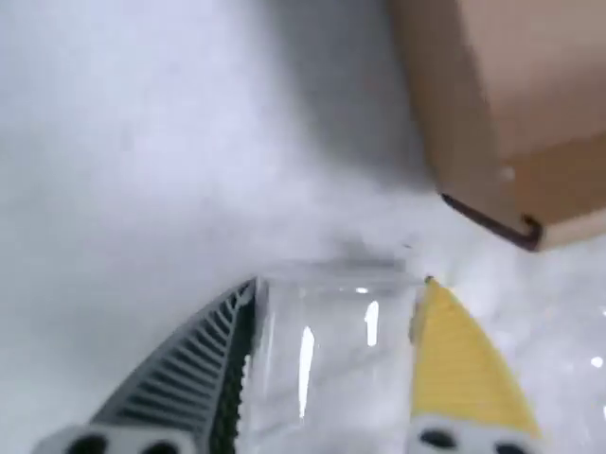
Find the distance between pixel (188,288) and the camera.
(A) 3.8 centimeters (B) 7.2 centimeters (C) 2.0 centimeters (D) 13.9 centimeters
D
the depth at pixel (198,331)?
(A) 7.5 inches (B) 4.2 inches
B
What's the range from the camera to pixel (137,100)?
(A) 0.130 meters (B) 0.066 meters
A
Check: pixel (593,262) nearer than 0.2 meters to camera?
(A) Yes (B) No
A
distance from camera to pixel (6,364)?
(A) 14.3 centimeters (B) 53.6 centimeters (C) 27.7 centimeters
A
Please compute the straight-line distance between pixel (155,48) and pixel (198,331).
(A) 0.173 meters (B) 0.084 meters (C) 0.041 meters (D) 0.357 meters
B
